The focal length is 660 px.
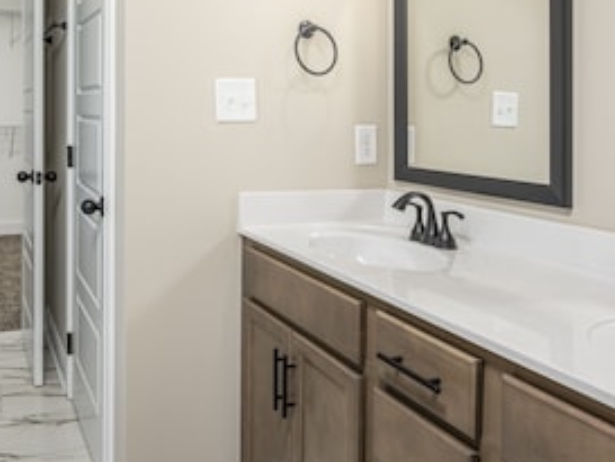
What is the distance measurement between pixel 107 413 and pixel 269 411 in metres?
0.57

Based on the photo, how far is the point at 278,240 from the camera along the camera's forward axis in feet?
6.22

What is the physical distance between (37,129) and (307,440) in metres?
1.96

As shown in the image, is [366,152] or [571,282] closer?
[571,282]

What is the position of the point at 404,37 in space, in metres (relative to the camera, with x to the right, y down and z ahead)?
(0.31, -0.64, 2.17)

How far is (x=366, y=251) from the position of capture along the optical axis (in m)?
2.04

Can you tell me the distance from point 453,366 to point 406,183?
110cm

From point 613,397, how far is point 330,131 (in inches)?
54.7

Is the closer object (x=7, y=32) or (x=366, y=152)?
(x=366, y=152)

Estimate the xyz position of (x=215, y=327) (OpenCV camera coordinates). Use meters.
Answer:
(-0.29, 0.29, 2.06)

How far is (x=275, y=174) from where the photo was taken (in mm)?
2085

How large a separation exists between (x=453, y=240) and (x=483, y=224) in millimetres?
92

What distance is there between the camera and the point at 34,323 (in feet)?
9.69

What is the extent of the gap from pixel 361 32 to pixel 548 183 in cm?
82

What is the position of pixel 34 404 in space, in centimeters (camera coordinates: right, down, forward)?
(-120, 75, 288)

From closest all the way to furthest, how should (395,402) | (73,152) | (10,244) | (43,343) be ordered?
(395,402)
(73,152)
(43,343)
(10,244)

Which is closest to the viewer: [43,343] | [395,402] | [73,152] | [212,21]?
[395,402]

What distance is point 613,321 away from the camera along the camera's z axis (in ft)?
4.21

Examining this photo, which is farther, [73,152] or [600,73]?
[73,152]

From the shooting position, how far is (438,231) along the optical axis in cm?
197

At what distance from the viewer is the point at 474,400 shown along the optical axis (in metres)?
1.18

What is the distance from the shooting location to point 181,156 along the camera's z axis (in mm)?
1922

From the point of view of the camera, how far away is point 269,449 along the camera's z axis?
1945 mm
